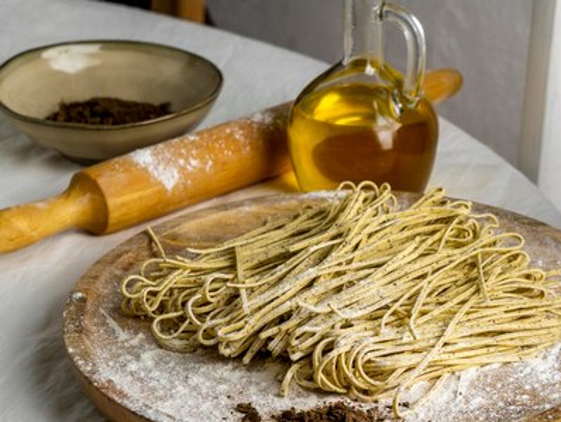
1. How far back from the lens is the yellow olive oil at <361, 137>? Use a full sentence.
The camera's distance to the yellow olive oil at <361, 137> comes out to 1.26 m.
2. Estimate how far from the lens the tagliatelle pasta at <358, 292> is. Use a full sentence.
Along the camera's viewing axis, the tagliatelle pasta at <358, 292> is 1.10 m out.
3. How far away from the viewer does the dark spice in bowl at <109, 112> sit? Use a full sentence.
The picture puts the dark spice in bowl at <109, 112> at a depth of 1.37 m.
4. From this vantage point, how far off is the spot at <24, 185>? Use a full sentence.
In camera coordinates, the spot at <24, 185> has a depth of 1.34 m.
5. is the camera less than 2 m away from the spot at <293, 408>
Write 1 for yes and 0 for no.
1
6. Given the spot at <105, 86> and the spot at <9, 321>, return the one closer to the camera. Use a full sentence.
Measured from the camera, the closer of the spot at <105, 86> and the spot at <9, 321> is the spot at <9, 321>.
